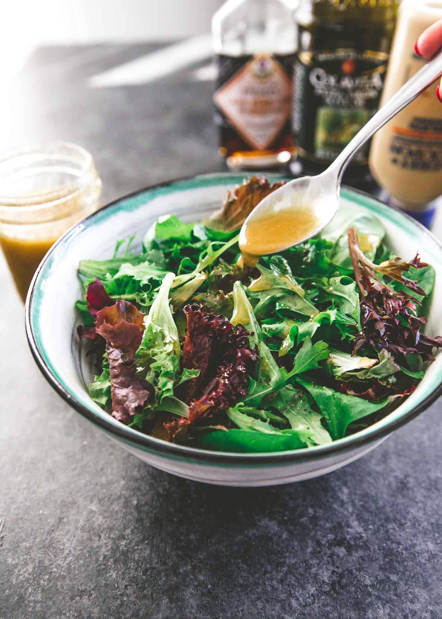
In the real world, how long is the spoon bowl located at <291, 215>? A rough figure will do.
66 millimeters

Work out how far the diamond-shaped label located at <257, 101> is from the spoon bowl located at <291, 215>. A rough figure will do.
197 millimeters

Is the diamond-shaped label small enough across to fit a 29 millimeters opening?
no

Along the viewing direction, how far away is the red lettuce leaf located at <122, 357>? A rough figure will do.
375 millimeters

